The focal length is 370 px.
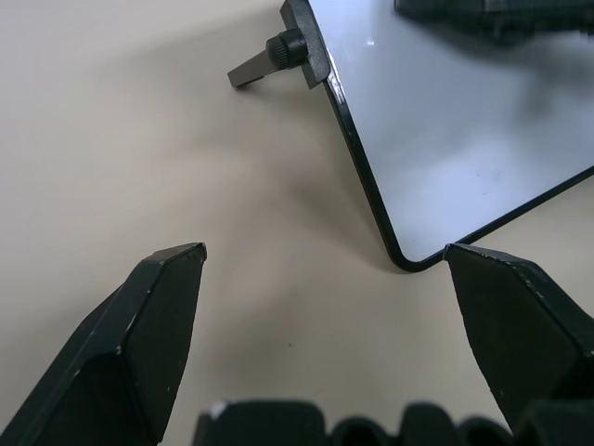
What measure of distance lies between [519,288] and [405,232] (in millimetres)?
85

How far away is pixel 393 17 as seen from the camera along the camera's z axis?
14.3 cm

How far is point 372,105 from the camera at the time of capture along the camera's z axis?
0.14 m

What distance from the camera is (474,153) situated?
16.1 centimetres

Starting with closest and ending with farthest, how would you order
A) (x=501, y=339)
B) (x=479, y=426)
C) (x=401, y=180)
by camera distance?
1. (x=479, y=426)
2. (x=501, y=339)
3. (x=401, y=180)

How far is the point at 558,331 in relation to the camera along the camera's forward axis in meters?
0.06

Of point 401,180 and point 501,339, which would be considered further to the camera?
point 401,180

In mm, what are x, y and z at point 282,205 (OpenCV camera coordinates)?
(-6, -8, 157)

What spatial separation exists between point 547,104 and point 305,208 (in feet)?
0.41

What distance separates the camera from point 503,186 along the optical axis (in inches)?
6.53

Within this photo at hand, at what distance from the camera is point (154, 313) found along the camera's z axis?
69 mm

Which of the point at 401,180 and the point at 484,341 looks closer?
the point at 484,341

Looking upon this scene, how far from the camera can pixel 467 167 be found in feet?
0.53

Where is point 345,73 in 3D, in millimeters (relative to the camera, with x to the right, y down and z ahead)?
(19, -58, 139)

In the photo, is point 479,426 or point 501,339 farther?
point 501,339

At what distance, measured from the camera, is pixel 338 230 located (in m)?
0.16

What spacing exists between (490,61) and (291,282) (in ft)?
0.42

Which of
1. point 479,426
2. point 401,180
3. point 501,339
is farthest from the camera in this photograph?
point 401,180

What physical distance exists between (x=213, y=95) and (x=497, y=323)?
0.14 meters

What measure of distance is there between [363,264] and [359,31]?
9.4cm

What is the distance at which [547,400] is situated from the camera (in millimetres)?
64

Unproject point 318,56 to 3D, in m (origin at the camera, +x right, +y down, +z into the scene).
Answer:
(0.008, -0.055, 0.118)

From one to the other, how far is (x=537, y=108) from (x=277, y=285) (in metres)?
0.14
